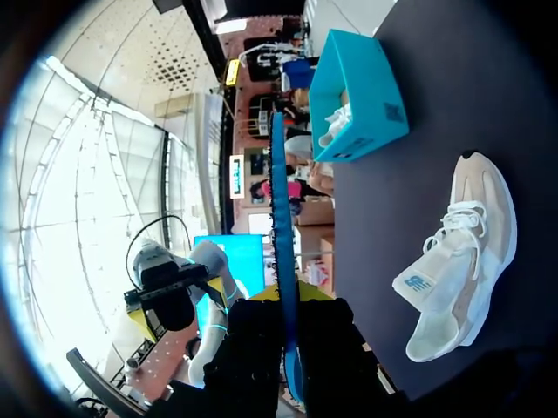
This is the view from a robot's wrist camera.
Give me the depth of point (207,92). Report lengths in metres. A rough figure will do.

5.12 metres

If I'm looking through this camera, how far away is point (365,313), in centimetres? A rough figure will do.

54 centimetres

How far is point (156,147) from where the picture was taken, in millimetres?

4741 millimetres

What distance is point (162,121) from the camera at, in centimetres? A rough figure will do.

477 centimetres

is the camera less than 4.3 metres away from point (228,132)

no

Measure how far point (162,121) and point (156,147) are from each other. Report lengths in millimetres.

1050 millimetres

